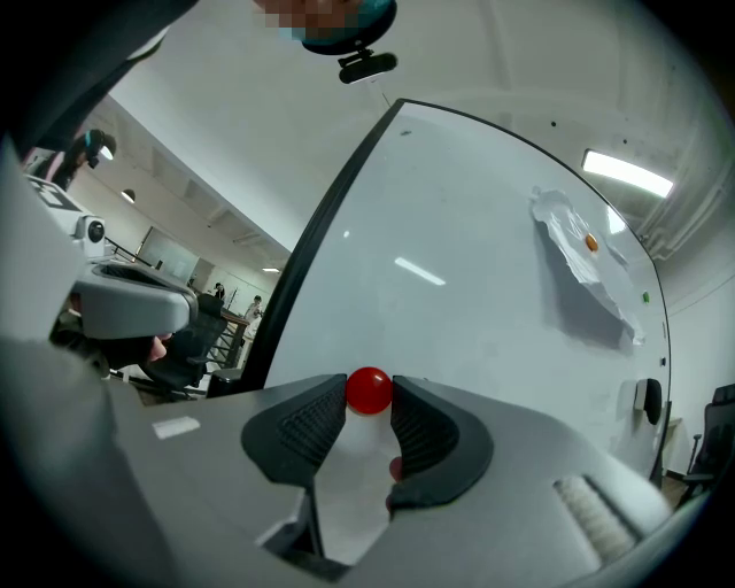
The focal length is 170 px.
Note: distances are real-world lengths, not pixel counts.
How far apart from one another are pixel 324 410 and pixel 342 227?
13.5cm

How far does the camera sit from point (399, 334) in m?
0.116

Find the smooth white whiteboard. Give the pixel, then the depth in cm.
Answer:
[482,264], 13.3 cm

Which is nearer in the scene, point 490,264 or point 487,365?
point 487,365

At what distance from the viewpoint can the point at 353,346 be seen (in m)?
0.113

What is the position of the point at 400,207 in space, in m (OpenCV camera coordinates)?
(0.029, -0.079, 0.152)

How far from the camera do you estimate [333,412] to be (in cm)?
9.3

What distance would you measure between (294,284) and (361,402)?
9.9 cm

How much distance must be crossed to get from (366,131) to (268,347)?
8.801ft

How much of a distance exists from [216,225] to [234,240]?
2.462ft

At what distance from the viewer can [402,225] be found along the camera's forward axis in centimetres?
14.5

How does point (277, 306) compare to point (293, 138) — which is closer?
point (277, 306)

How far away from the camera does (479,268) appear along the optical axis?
0.132 metres

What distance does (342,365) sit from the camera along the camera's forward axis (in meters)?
0.109

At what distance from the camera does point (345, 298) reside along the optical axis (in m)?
0.124

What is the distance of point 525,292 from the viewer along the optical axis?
12.5cm

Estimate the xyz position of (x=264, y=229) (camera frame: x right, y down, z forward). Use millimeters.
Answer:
(-1615, -961, 2349)

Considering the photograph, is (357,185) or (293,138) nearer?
(357,185)

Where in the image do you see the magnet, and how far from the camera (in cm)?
(368, 389), 10.9 cm
